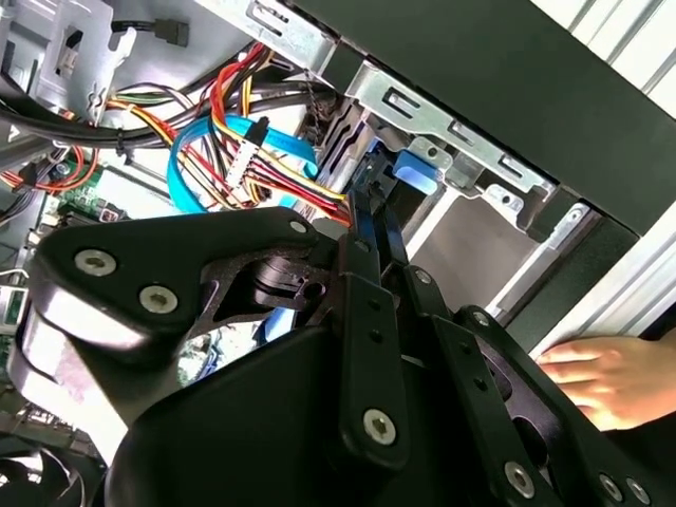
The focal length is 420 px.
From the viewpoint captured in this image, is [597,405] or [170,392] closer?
[170,392]

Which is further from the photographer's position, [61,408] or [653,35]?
[653,35]

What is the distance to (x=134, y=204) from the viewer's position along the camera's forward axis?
29.6 centimetres

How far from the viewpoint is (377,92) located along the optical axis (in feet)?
0.427

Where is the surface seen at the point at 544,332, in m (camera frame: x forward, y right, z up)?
(0.171, 0.085, -0.033)

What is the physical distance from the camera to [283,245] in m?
0.105

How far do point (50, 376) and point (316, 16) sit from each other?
0.353ft

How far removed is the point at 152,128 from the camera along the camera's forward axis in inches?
8.76

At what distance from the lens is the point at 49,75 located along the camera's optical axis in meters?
0.218

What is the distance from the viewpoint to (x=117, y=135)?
0.238 meters

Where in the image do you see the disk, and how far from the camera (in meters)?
(414, 170), 0.147 meters

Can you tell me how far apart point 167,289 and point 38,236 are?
27.2 centimetres

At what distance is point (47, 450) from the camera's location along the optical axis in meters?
0.330

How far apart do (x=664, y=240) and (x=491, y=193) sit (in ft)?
0.988

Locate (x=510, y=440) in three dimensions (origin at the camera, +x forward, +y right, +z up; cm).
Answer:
(7.4, 3.1, -3.4)

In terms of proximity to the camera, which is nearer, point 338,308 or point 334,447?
point 334,447

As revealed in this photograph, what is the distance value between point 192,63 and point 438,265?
207 millimetres

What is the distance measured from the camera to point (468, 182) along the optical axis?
16.4 cm
